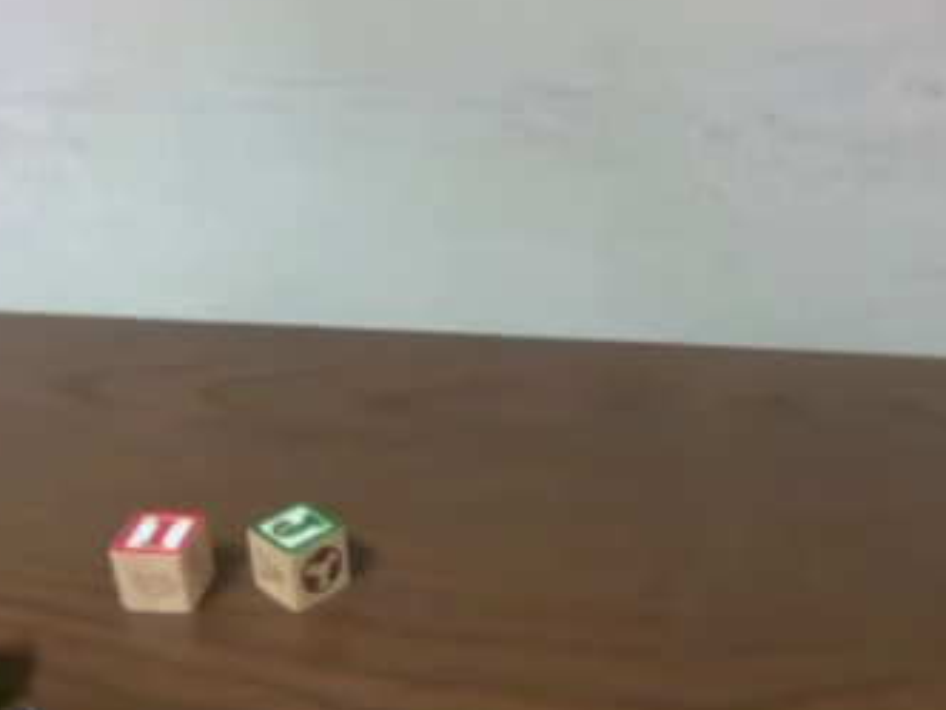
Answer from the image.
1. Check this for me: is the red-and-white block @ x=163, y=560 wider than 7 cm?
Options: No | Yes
No
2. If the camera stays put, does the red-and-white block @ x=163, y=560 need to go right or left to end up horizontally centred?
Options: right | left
right
